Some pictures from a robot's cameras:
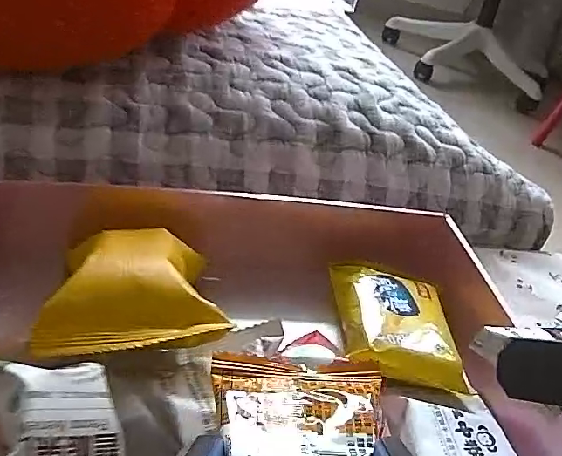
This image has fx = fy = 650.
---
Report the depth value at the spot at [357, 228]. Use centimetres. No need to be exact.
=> approximately 35 centimeters
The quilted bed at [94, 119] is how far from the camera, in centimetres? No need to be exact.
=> approximately 35 centimeters
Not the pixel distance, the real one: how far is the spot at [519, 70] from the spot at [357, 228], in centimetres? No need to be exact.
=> approximately 160 centimeters
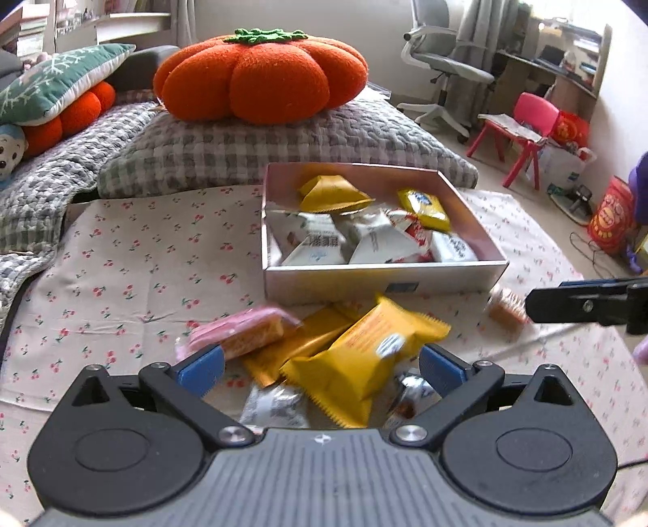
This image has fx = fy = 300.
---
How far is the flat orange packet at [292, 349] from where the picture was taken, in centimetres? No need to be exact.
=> approximately 23 centimeters
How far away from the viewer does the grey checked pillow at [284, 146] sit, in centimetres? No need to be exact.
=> approximately 40 centimeters
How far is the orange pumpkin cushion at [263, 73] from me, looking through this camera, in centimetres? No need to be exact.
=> approximately 32 centimeters
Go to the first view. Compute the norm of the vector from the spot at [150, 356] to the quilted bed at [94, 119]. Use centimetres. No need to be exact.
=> approximately 17 centimeters
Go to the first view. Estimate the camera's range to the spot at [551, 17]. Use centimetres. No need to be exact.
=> approximately 193 centimeters
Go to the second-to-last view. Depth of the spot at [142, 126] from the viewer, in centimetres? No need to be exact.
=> approximately 36 centimeters
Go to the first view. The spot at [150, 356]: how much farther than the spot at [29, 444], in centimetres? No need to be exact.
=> approximately 5 centimeters
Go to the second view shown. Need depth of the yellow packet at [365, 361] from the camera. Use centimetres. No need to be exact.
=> approximately 19 centimeters
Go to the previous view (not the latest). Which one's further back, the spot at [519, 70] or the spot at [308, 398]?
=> the spot at [519, 70]
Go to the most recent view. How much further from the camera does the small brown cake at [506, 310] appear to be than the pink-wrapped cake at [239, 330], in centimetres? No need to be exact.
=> approximately 5 centimeters
